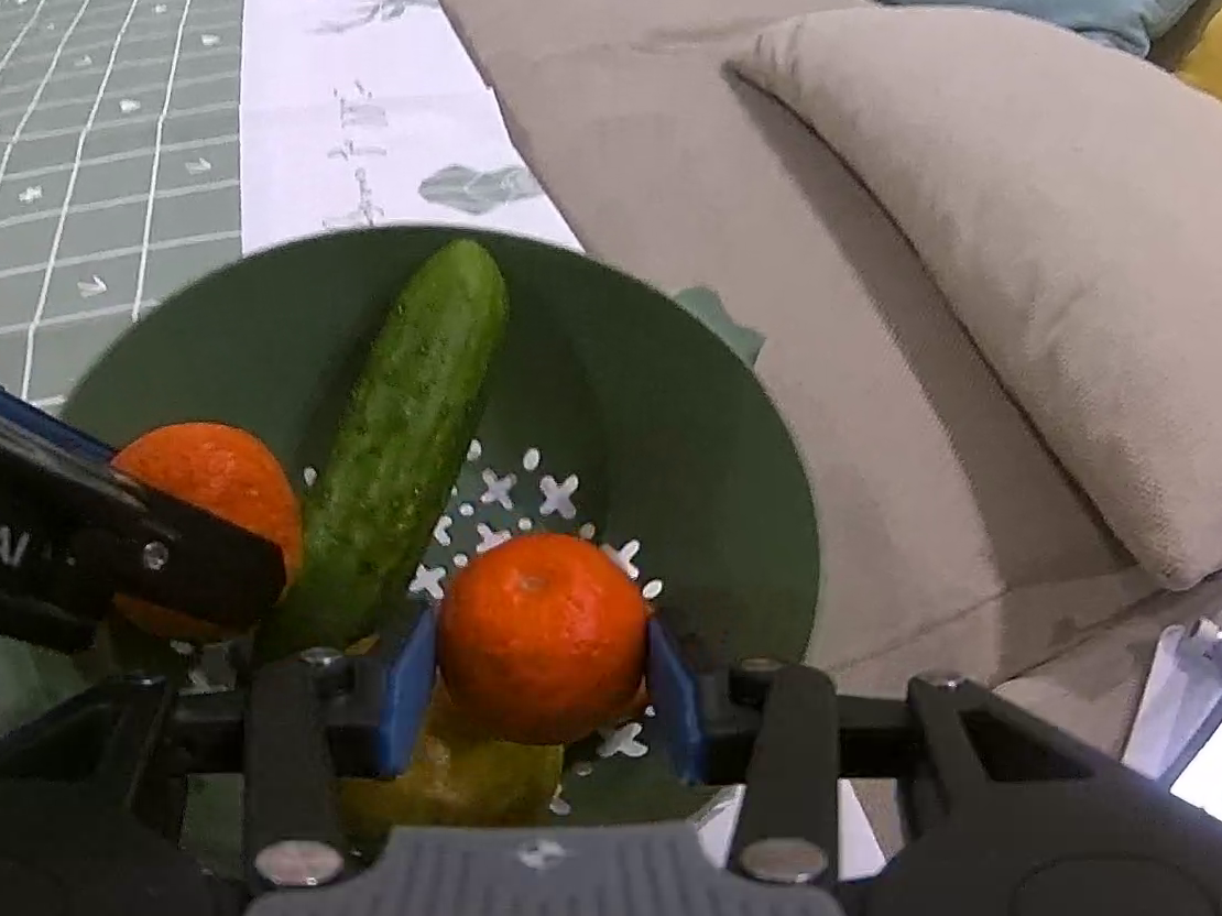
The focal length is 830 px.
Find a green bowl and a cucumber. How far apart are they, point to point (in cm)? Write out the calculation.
Green bowl: at (625, 429), depth ≈ 25.9 cm
Cucumber: at (405, 429), depth ≈ 21.8 cm
Offset across the image ≈ 6.2 cm
Depth offset = 25.9 − 21.8 = 4.1 cm
Distance = √(offset across the image² + depth offset²) = √(6.2² + 4.1²) = 7.4 cm
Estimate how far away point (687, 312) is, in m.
0.231
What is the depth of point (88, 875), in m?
0.050
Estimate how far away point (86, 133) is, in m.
0.413
